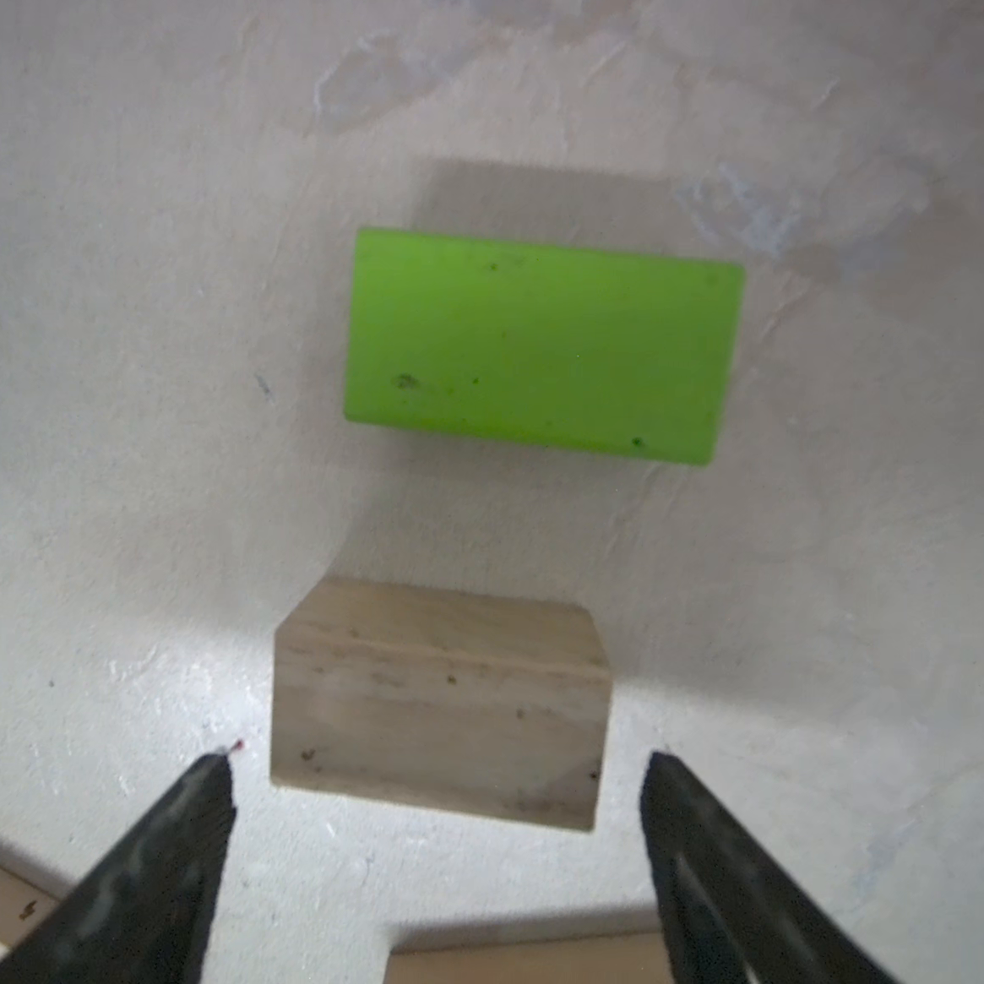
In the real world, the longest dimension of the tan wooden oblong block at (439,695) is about 60 mm.
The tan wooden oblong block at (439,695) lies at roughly 104 mm from the camera.
